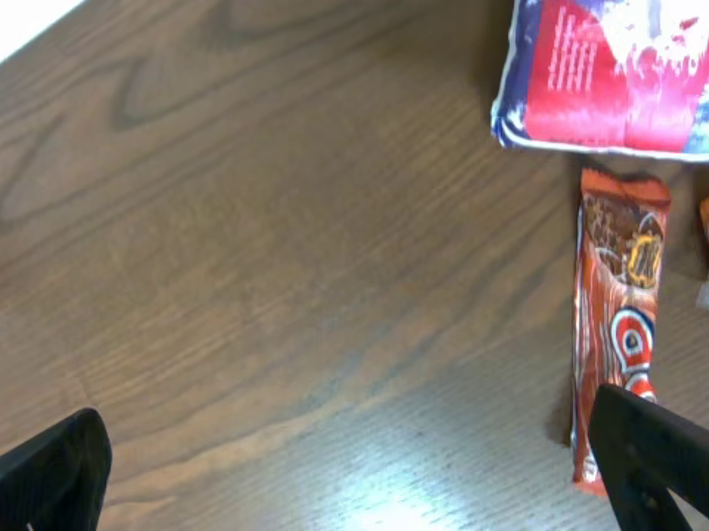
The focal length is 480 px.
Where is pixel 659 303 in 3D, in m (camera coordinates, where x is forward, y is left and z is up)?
(0.278, -0.173, -0.021)

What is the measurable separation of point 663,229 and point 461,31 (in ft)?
0.54

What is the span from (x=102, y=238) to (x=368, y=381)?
0.21 meters

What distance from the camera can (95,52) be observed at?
1.112ft

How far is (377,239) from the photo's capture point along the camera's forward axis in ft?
1.00

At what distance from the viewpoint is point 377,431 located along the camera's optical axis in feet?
1.00

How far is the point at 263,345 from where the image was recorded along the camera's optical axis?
0.32 meters

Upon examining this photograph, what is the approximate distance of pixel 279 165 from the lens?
0.32m

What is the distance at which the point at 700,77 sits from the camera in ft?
0.73

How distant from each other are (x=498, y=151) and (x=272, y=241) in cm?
15.3

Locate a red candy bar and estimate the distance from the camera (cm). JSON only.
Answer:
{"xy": [619, 325], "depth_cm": 26.7}

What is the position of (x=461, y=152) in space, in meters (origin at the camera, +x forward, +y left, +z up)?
(0.297, -0.065, 0.069)

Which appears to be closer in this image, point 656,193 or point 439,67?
point 656,193

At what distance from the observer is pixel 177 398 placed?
0.33 metres

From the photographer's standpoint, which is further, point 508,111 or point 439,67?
point 439,67

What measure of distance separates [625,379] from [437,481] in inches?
4.89

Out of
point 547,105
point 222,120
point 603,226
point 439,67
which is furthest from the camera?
point 222,120

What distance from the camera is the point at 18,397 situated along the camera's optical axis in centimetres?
34.9
